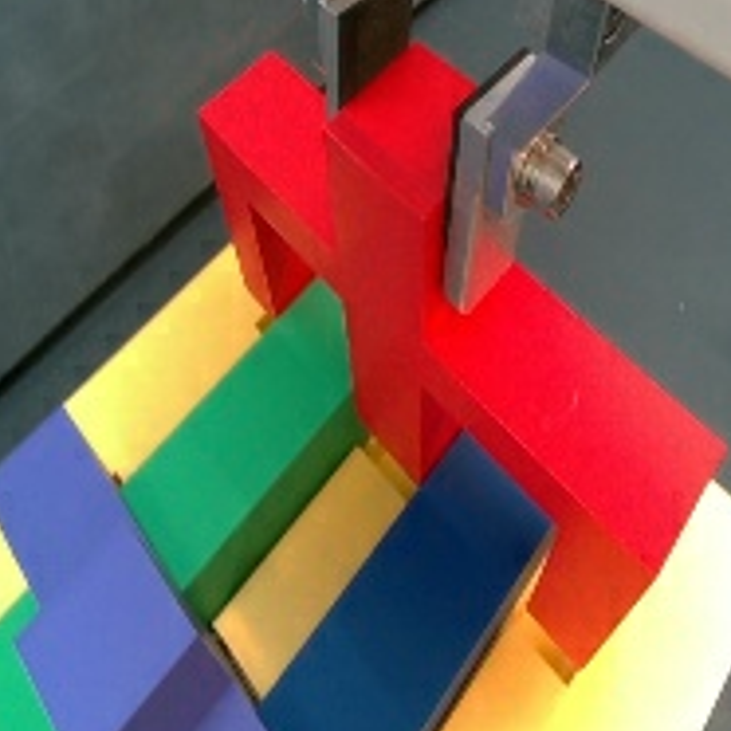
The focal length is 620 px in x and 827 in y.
1. how far is the spot at pixel [182, 430] from the spot at pixel [56, 670] in real life
A rough figure will do. Don't use digits.
eight centimetres
2. I need the actual distance from the spot at pixel [100, 398] to the spot at pixel [108, 371], not the on-screen one. A rough figure will do. Don't use digits.
one centimetre
3. closer to camera: the spot at pixel [414, 80] or the spot at pixel [100, 398]?
the spot at pixel [414, 80]
4. Estimate the real-world distance between the spot at pixel [414, 80] and the spot at pixel [540, 693]. A rough figure will do. Don't use digits.
fifteen centimetres
5. Of the spot at pixel [182, 430] and the spot at pixel [1, 457], which has the smaller depth?
the spot at pixel [182, 430]
6. distance from camera to the spot at pixel [56, 670]? A rough figure will do. Don't use digits.
fourteen centimetres
7. Range to the spot at pixel [540, 693]? A rough figure will do. Don't use digits.
twenty centimetres
8. Can you tell how far the spot at pixel [108, 371] is from the camera? A rough figure will do. Don't use digits.
twenty-six centimetres
